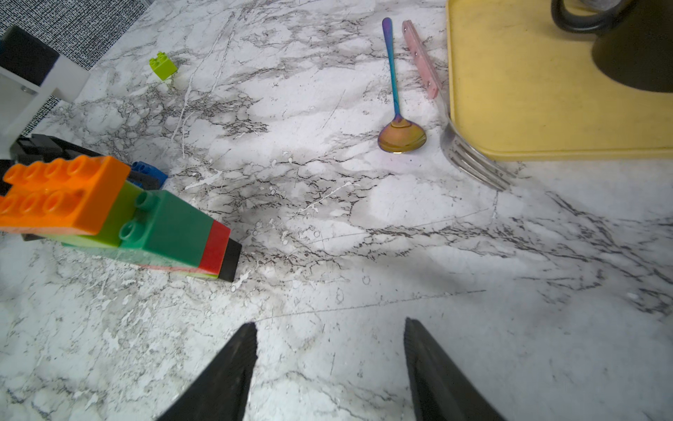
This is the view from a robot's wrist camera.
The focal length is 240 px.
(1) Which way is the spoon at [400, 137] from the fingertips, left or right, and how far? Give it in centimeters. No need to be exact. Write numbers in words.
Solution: Six centimetres right.
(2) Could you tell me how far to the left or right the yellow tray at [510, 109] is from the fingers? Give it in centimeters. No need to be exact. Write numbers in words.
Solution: Fifteen centimetres right.
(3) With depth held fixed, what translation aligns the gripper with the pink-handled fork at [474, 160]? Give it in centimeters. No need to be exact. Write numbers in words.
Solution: Eleven centimetres right, four centimetres up.
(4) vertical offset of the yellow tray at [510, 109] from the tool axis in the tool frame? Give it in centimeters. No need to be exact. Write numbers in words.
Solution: Seven centimetres up.
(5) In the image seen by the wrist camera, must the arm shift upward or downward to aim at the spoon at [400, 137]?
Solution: Up.
